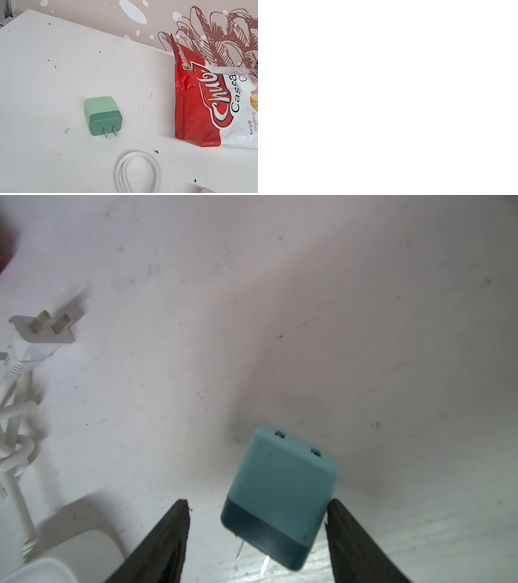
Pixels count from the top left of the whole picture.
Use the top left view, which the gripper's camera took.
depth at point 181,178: 13.0 in
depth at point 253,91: 15.7 in
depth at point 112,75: 18.4 in
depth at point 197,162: 13.9 in
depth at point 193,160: 13.9 in
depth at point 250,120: 14.9 in
